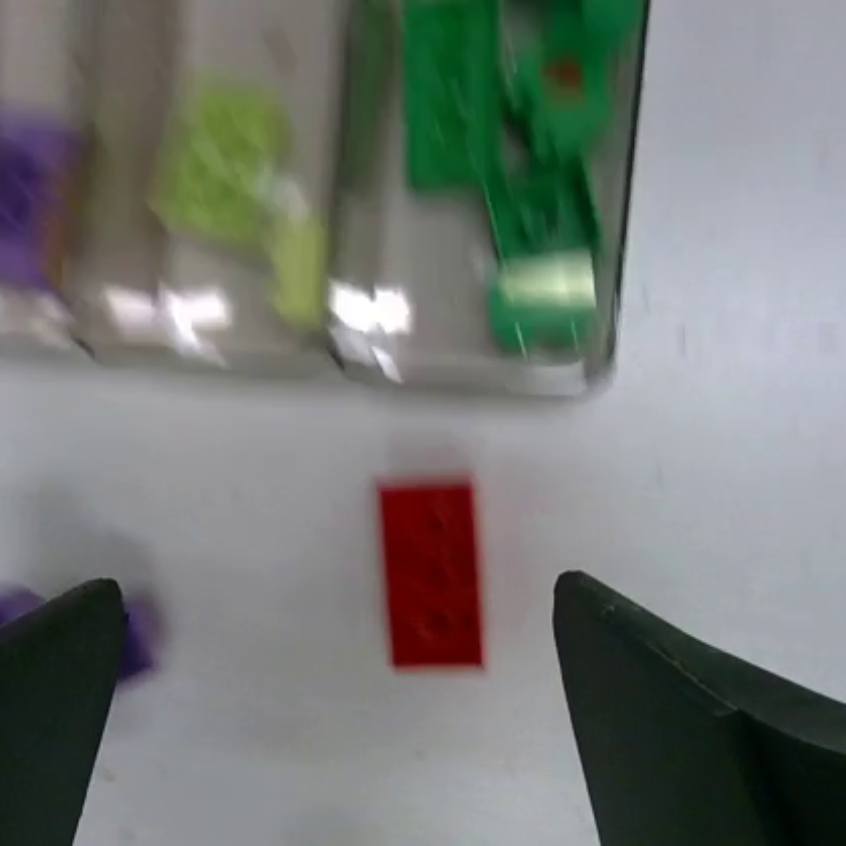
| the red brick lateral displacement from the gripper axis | 1.1 in to the right |
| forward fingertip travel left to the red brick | 2.7 in |
